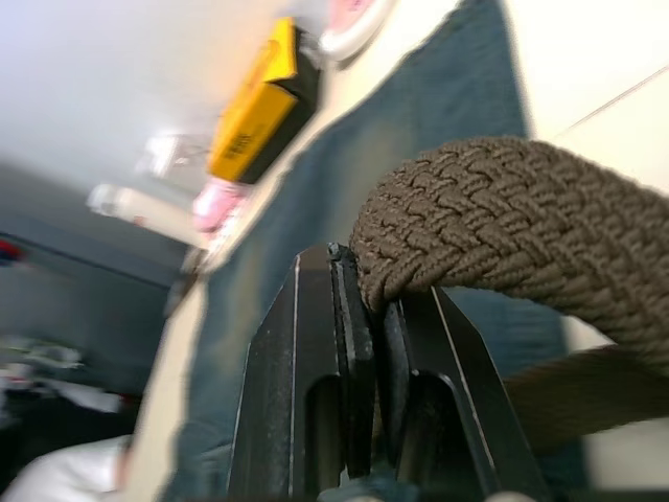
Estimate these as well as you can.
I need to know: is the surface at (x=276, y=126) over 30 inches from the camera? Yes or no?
no
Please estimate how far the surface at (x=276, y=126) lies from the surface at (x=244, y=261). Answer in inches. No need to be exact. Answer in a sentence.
The surface at (x=276, y=126) and the surface at (x=244, y=261) are 7 inches apart.
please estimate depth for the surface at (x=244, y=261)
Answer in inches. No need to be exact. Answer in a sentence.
The camera depth at the surface at (x=244, y=261) is 22 inches.
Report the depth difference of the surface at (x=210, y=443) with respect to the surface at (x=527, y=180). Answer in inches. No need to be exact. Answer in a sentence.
The camera's distance to the surface at (x=210, y=443) is greater than its distance to the surface at (x=527, y=180) by 14 inches.
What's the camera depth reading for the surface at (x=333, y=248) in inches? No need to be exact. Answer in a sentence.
The camera sees the surface at (x=333, y=248) at a depth of 3 inches.
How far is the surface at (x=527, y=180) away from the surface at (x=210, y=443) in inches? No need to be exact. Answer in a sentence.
distance from the surface at (x=527, y=180) to the surface at (x=210, y=443) is roughly 18 inches
